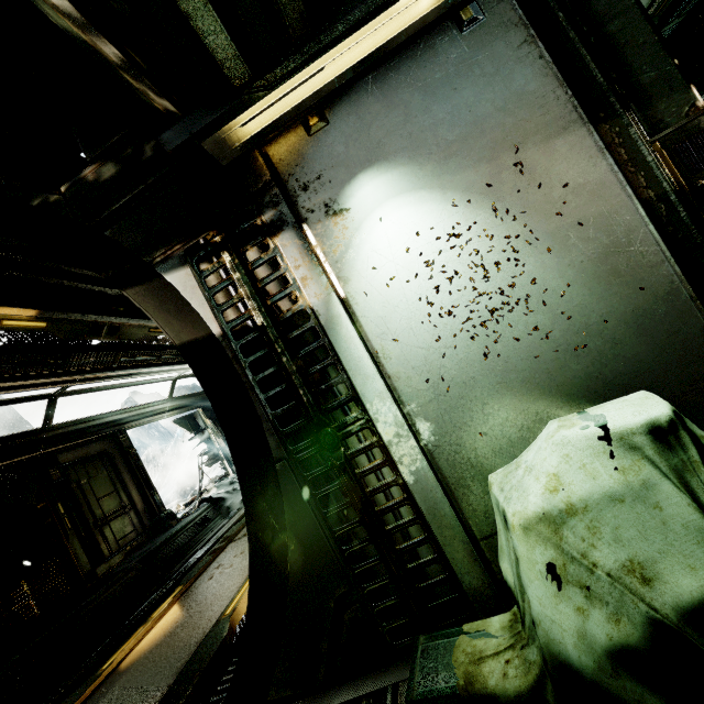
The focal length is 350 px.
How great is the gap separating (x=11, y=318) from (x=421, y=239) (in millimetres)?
6140

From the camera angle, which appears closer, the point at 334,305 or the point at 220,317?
the point at 334,305

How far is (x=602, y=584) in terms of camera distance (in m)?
1.21

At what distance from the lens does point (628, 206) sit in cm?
183

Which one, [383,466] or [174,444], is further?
[174,444]

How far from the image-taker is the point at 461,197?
1.97 m

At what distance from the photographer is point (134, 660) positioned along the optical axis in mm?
3850

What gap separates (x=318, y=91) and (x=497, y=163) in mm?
1104

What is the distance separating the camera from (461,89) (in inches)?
77.1

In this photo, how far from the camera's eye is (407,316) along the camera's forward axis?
6.68 ft

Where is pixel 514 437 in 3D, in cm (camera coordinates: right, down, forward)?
(90, 47, 196)

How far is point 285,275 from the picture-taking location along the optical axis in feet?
7.08

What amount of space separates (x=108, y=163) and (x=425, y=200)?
2072mm

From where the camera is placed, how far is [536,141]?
1899 mm

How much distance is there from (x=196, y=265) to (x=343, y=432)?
1413 mm

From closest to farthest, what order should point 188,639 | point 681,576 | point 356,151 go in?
point 681,576
point 356,151
point 188,639

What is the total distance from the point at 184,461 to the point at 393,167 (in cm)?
2867

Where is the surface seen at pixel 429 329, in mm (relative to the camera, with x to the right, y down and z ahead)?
(444, -129, 2018)

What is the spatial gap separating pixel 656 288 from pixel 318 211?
6.13 ft

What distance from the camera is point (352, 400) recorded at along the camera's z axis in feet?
6.90

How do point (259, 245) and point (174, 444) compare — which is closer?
point (259, 245)

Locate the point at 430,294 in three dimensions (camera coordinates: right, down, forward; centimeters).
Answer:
(45, -33, 201)

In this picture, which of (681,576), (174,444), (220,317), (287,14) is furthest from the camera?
(174,444)
